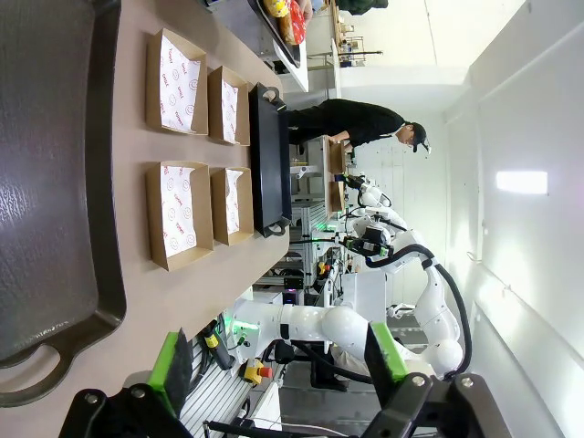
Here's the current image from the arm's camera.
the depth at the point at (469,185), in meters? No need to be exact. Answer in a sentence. The estimated depth of the point at (469,185) from the camera is 3.79 m.
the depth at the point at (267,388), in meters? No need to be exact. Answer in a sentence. The estimated depth of the point at (267,388) from the camera is 1.19 m.
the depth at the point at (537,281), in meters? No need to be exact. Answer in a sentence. The estimated depth of the point at (537,281) from the camera is 2.22 m.
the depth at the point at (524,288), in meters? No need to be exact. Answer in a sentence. The estimated depth of the point at (524,288) from the camera is 2.43 m.
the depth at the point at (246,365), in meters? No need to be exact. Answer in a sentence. The estimated depth of the point at (246,365) from the camera is 1.09 m.
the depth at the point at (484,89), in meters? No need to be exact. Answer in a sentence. The estimated depth of the point at (484,89) from the camera is 3.16 m.
